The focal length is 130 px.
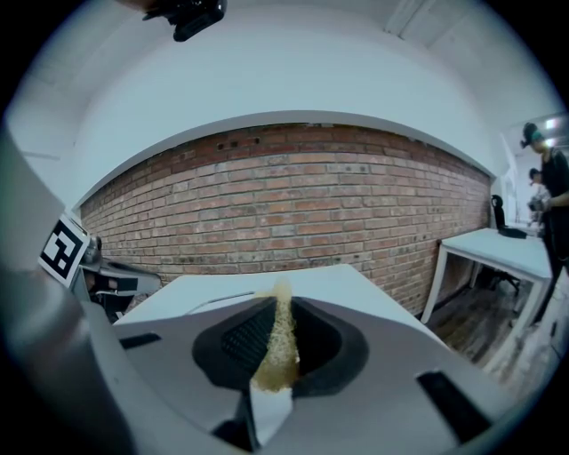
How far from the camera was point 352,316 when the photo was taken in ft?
0.22

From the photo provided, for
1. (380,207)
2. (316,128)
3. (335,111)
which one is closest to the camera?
(335,111)

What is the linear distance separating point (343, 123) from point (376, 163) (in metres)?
0.28

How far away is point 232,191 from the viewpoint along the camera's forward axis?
2.034 feet

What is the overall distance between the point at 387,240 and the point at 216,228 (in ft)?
3.08

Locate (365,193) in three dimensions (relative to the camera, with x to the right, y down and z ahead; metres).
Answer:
(0.418, -0.192, 0.632)

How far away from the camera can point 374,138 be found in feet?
1.94

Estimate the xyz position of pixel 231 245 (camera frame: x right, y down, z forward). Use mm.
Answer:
(-276, 81, 653)

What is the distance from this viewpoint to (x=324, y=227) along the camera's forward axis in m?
0.65

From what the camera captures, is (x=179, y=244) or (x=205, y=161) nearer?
(x=205, y=161)

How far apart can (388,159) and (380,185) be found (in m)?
0.17

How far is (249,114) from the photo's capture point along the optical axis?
1.464ft

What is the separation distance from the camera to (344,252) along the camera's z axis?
0.67 m

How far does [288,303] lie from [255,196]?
0.58 meters

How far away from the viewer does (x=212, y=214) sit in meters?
0.63

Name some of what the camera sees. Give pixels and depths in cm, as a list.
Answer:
- sponge [280, 342]: 8.8 cm

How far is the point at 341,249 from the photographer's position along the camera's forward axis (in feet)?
2.19

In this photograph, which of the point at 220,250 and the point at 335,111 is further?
the point at 220,250
